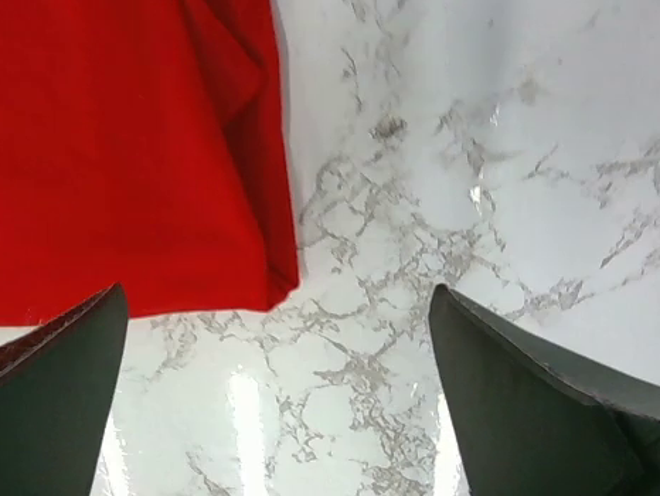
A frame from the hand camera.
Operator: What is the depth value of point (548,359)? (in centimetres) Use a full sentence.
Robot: Looking through the camera, point (548,359) is about 9.9cm away.
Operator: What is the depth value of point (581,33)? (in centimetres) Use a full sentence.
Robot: Looking through the camera, point (581,33) is about 18.8cm away.
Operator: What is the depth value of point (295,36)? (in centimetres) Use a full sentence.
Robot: Looking through the camera, point (295,36) is about 19.9cm away.
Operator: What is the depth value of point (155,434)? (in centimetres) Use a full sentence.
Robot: Looking through the camera, point (155,434) is about 29.3cm away.
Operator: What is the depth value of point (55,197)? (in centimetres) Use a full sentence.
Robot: Looking through the camera, point (55,197) is about 22.2cm away.
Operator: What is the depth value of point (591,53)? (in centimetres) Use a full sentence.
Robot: Looking through the camera, point (591,53) is about 19.1cm away.
